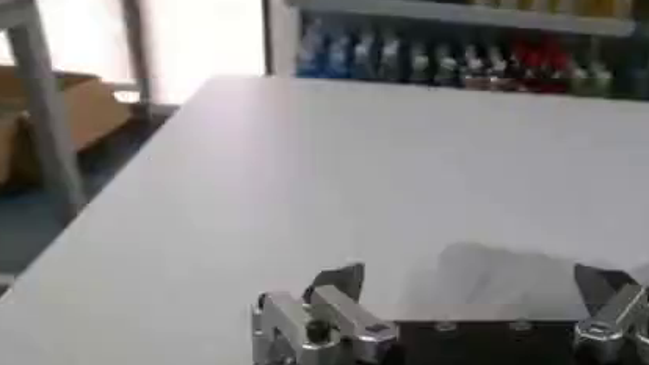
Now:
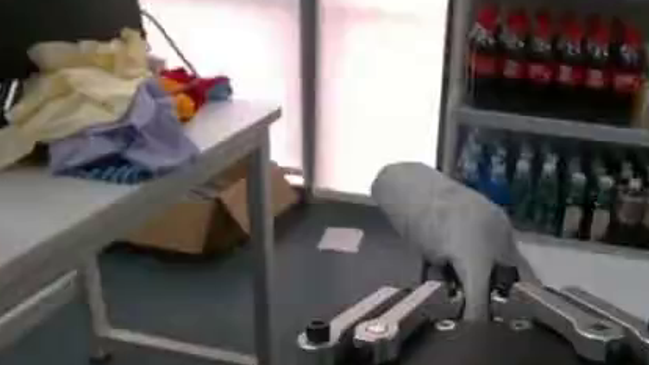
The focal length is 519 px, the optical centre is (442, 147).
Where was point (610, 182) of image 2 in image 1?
[452, 63]
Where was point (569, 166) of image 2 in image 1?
[412, 51]
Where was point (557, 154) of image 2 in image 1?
[399, 39]
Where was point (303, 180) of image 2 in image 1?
[138, 97]
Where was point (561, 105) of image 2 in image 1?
out of view
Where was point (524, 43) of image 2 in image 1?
out of view
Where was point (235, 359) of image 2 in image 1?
hidden
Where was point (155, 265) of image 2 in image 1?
out of view
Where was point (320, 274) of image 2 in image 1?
hidden
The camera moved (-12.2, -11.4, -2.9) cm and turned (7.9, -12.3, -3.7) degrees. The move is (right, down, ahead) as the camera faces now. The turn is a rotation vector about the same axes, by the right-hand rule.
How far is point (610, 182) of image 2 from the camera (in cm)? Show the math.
In image 1: (452, 63)
Lens distortion: small
Corrected for the turn = (452, 63) rotated by (-7.9, 12.3, 3.7) degrees = (568, 139)
Parallax in y = 139 - 182 = -43 px
Pixels from centre = 139 - 147 = -8 px
Depth = (focal length × move down - pixels from centre × move ahead) / parallax = (519 × (-11.4) - (-8) × (-2.9)) / (-43) = (-5916.6 - 23.2) / (-43) = -5939.8 / (-43) = 138.1 cm
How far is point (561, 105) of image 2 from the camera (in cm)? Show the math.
In image 1: out of view, so can't triangulate
Depth by eye ≈ 135.3 cm
